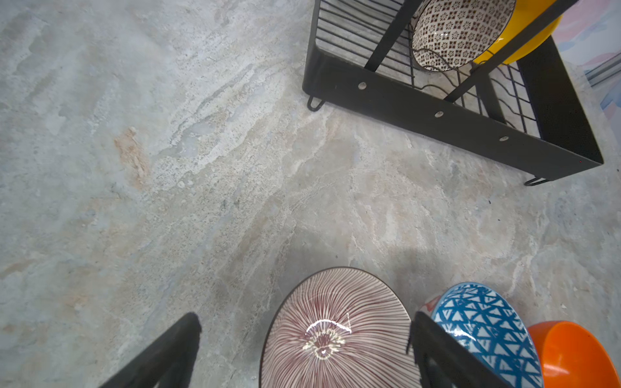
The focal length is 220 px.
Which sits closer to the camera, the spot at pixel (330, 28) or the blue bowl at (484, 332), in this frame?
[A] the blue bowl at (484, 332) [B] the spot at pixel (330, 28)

[A] the blue bowl at (484, 332)

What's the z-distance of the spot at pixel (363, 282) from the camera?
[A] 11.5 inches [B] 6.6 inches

[B] 6.6 inches

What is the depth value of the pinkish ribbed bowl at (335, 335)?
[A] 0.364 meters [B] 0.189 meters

[B] 0.189 meters

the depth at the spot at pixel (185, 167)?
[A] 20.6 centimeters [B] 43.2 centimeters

[A] 20.6 centimeters

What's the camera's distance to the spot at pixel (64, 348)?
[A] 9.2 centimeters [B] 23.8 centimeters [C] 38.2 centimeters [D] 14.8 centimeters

[D] 14.8 centimeters

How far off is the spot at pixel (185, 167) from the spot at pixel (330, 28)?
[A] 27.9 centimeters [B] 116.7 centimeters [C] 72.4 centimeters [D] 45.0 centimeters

[A] 27.9 centimeters

